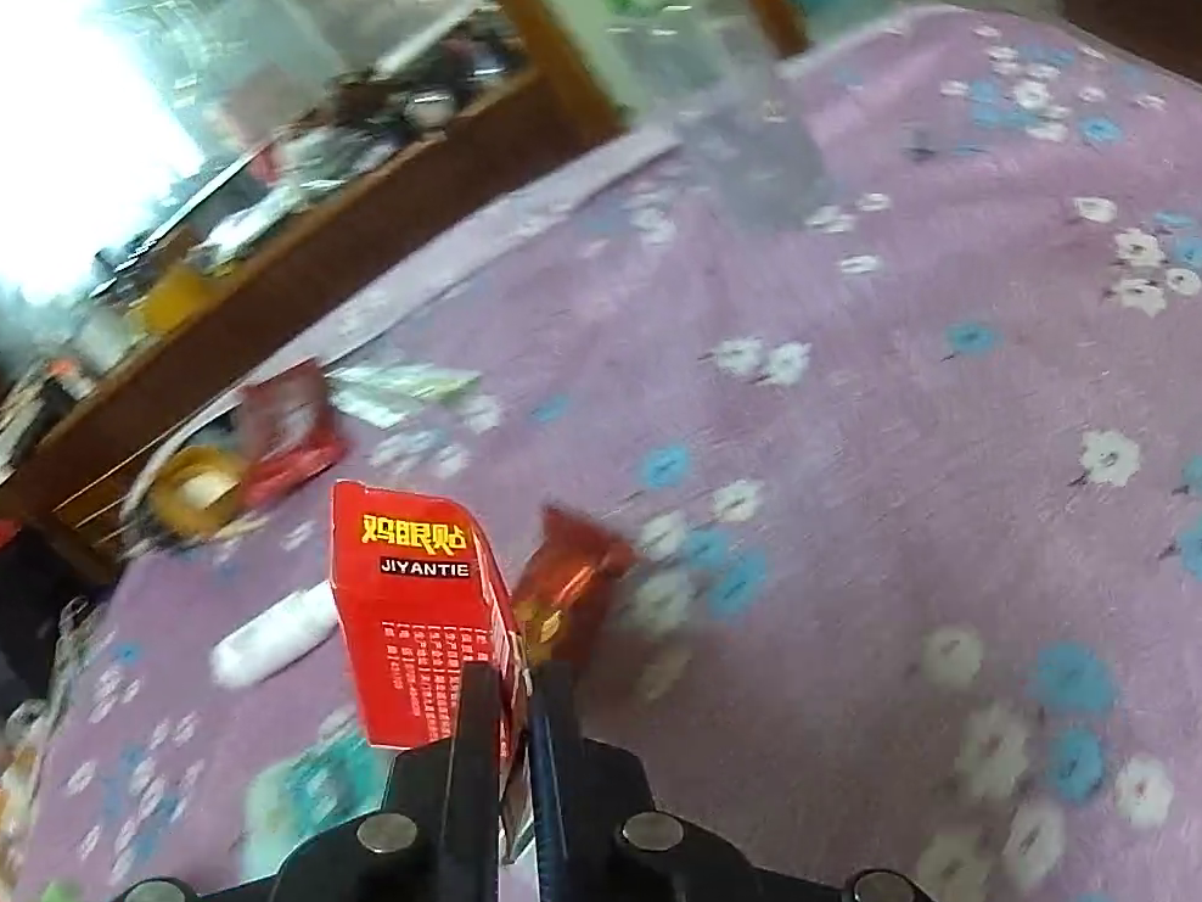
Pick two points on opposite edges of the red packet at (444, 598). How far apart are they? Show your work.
Real size ≈ 3.1 cm
Edge pixels: (339, 622), (504, 586)
Size in the image = √((504 − 339)² + (622 − 586)²) = 169 px
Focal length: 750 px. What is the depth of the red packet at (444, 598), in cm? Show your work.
Depth = focal length × real size / size in the image = 750 × 3.1 / 169 = 13.8 cm
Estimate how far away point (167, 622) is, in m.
0.510
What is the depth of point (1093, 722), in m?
0.150
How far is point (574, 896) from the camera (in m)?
0.072
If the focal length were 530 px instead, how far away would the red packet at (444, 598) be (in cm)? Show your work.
Depth = focal length × real size / size in the image = 530 × 3.1 / 169 = 9.7 cm
